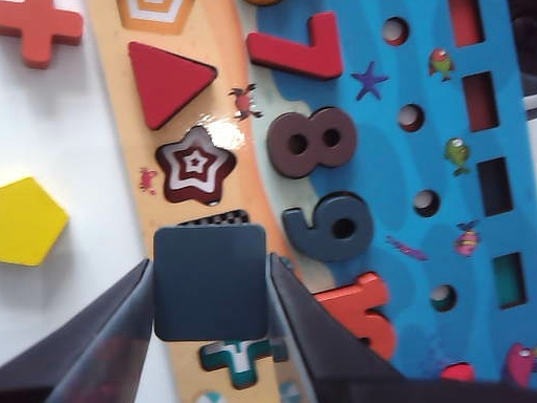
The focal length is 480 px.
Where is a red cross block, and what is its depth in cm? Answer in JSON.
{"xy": [33, 20], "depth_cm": 18.4}
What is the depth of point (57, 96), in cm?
19.7
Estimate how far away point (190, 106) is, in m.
0.201
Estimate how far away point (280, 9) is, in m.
0.201
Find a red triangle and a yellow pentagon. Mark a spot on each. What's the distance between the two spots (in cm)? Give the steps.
Red triangle: pixel (170, 80), depth ≈ 19.4 cm
Yellow pentagon: pixel (18, 221), depth ≈ 18.2 cm
Gap across the image ≈ 8.0 cm
Depth gap = 19.4 - 18.2 = 1.2 cm
Straight-line distance = √(gap across the image² + depth gap²) = √(8.0² + 1.2²) = 8.1 cm
